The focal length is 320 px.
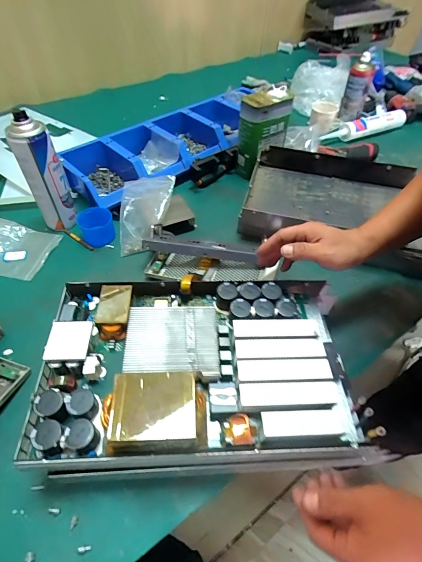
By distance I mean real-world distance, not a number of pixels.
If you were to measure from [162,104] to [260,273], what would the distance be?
92.6cm

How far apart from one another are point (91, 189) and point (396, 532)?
2.277 ft

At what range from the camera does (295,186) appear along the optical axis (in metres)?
0.704

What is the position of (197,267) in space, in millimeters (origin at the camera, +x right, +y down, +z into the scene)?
(-23, -25, 578)

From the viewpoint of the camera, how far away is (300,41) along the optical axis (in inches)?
63.16

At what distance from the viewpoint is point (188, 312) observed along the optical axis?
41.9 centimetres

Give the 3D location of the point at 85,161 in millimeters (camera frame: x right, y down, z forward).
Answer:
(-296, -281, 753)

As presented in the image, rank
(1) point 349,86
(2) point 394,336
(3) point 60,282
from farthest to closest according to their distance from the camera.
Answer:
(1) point 349,86
(3) point 60,282
(2) point 394,336

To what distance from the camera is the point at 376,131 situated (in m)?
0.980

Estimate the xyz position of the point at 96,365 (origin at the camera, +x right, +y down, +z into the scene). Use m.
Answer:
(-0.134, 0.099, 0.375)

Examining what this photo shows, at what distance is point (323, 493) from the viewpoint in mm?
305

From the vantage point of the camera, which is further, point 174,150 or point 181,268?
point 174,150

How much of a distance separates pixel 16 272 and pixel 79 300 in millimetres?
211

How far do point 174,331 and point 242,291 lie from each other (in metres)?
0.113

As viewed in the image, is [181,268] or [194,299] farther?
[181,268]

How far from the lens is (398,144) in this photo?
3.235 feet

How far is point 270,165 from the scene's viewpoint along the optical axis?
0.739 meters

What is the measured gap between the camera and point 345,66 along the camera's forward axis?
1.164 m

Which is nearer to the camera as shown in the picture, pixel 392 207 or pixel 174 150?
pixel 392 207

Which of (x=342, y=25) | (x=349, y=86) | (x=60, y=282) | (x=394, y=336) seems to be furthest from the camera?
(x=342, y=25)

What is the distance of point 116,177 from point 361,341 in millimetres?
639

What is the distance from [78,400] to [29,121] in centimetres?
45.1

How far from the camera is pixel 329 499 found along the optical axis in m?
0.297
